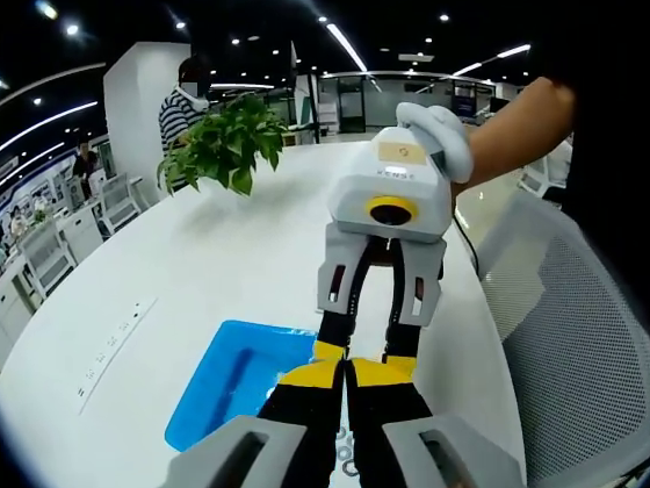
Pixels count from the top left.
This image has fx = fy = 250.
How far away does point (349,289) sit from the point where this was shot?
Options: 9.7 cm | 5.6 cm | 17.0 cm
Answer: 17.0 cm
Can you tell how far the container @ (239,375) is from the camera?
Options: 12.0 cm | 5.7 cm | 25.2 cm | 2.7 cm
Answer: 25.2 cm
depth of point (398,189)
Options: 17.3 cm | 26.1 cm | 11.5 cm
Answer: 11.5 cm
Which sits closer to the camera, point (193,271) or point (521,222), in this frame?
Options: point (521,222) | point (193,271)
Answer: point (521,222)
